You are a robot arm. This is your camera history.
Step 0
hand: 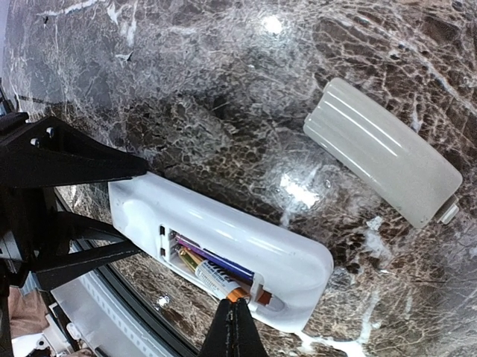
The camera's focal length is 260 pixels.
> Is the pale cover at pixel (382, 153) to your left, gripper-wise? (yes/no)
no
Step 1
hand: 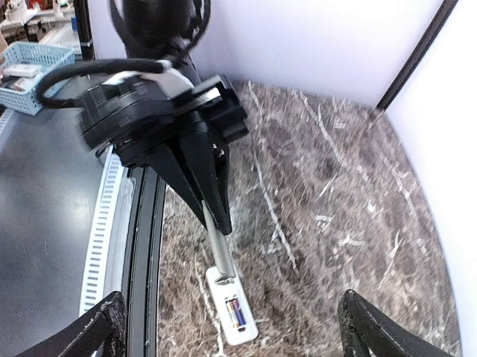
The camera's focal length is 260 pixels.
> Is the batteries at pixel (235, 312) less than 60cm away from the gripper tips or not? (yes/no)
yes
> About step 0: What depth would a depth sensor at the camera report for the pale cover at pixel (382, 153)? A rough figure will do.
7cm
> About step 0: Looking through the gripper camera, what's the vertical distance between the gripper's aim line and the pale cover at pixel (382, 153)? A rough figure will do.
6cm up
